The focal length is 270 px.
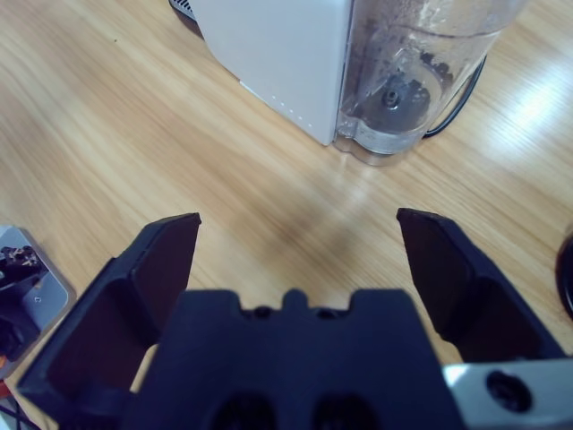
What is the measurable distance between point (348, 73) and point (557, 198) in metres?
0.235

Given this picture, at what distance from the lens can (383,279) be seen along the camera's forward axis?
23.9 centimetres

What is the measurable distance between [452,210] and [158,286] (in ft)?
0.836

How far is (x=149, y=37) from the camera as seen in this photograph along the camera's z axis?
31.4 centimetres

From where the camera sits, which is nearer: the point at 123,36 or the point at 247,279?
the point at 247,279

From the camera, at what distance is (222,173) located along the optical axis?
0.888 ft

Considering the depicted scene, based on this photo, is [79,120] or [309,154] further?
[79,120]

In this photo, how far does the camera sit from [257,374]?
0.142ft

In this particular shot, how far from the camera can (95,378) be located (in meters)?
0.062

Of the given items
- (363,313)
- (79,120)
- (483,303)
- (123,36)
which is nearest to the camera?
(363,313)

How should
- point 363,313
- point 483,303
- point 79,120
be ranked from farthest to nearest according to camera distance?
point 79,120, point 483,303, point 363,313

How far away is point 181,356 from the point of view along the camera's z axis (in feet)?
0.151

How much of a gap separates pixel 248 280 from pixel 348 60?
0.190m

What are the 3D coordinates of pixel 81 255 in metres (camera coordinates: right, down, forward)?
(-0.209, 0.027, 0.259)

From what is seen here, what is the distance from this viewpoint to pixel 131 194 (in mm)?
271

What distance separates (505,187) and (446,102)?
124 mm

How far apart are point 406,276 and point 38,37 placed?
0.535 metres

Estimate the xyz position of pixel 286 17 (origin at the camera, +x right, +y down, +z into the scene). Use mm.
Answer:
(-4, -130, 163)

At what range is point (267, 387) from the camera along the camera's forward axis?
0.136ft

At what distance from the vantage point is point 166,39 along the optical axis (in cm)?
31.2

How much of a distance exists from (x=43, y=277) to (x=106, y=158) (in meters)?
0.132

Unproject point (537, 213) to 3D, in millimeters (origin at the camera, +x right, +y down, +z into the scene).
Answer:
(226, -13, 243)

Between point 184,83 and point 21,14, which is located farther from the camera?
point 21,14
